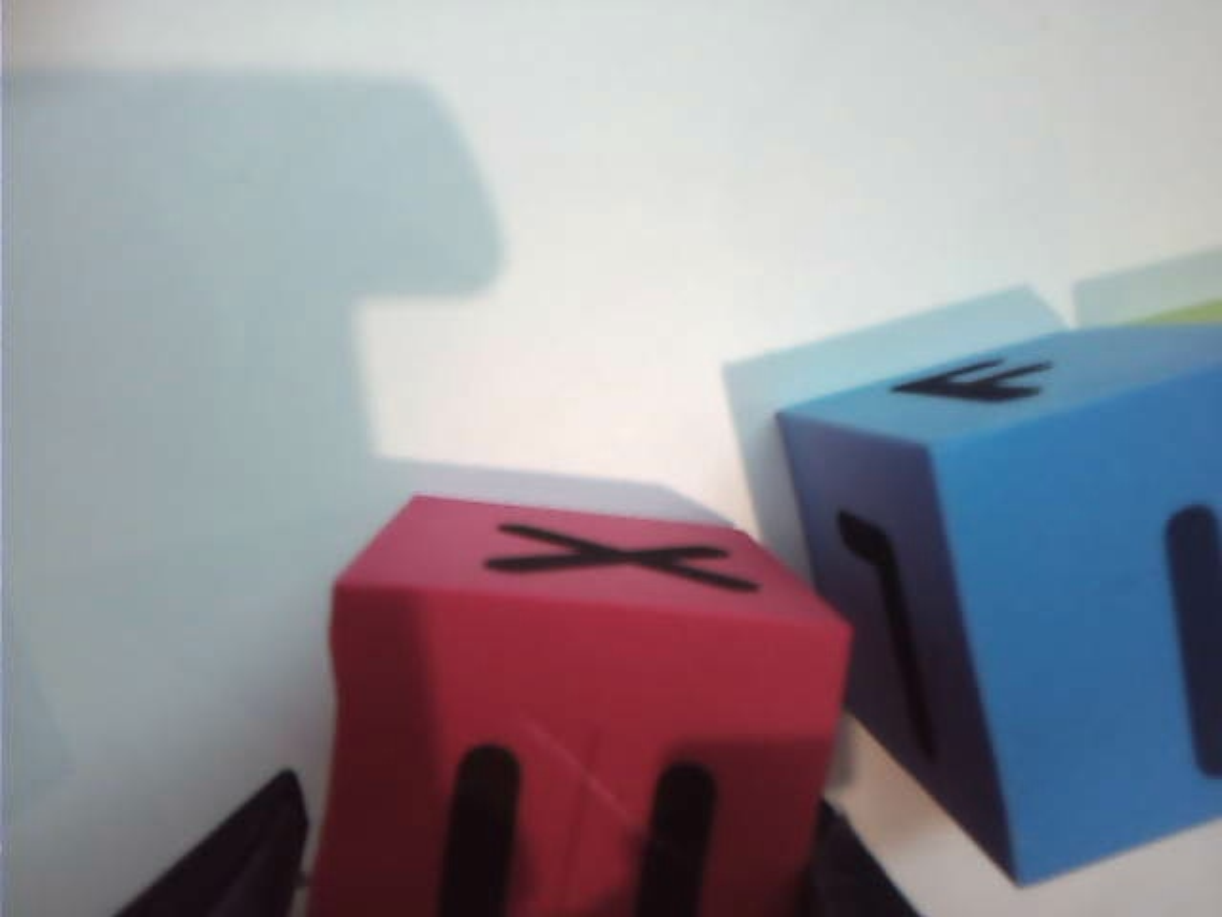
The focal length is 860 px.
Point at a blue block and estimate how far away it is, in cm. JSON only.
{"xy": [1012, 507], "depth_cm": 8.8}
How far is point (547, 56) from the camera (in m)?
0.122
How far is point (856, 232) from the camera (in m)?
0.133
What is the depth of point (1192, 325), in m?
0.111
